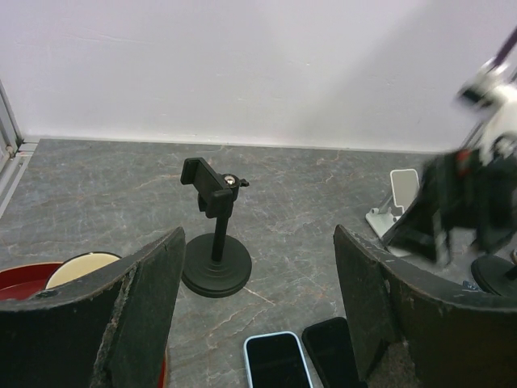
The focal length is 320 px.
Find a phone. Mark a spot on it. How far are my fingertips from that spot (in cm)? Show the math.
Where the fingertips would meet: pixel (259, 235), depth ~ 14.9 cm
Phone: pixel (273, 356), depth ~ 39.8 cm
Ahead = object depth - fingertip depth = 39.8 - 14.9 = 24.9 cm
Right of the fingertips ~ 1.5 cm
Down from the fingertips ~ 18.5 cm
Total distance = sqrt(ahead**2 + right**2 + down**2) = sqrt(24.9**2 + 1.5**2 + 18.5**2) = 31.1 cm
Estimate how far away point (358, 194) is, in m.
0.70
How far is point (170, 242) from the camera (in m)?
0.12
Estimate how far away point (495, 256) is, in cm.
61.9
